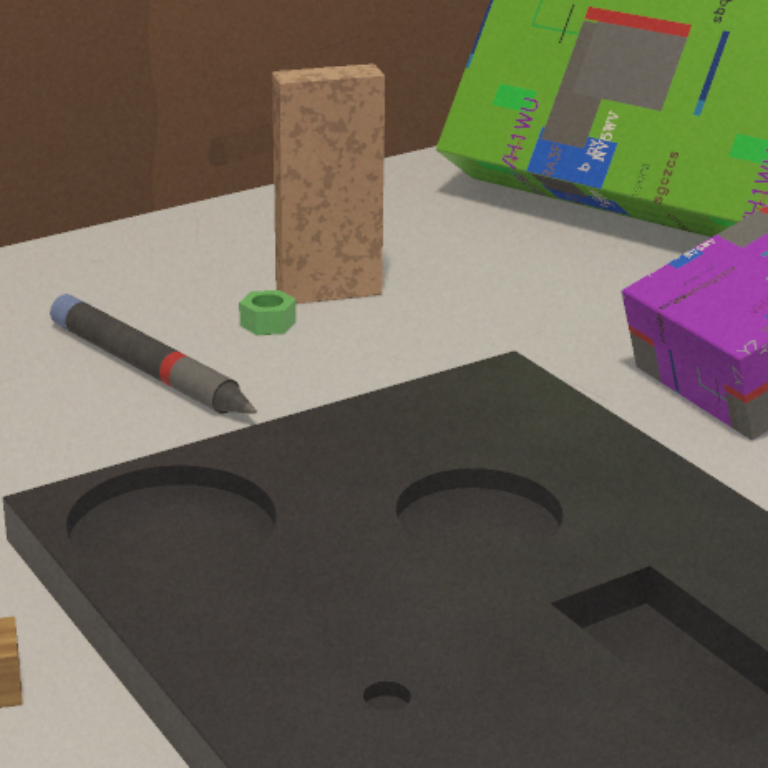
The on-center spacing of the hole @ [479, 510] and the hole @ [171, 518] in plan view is 8 centimeters.
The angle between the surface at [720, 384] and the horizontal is 73°.
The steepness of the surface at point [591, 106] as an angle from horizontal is 54°.
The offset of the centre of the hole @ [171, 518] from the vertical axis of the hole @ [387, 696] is 9 centimeters.
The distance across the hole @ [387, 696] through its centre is 1 centimeter.
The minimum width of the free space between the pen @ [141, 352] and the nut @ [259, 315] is 3 centimeters.
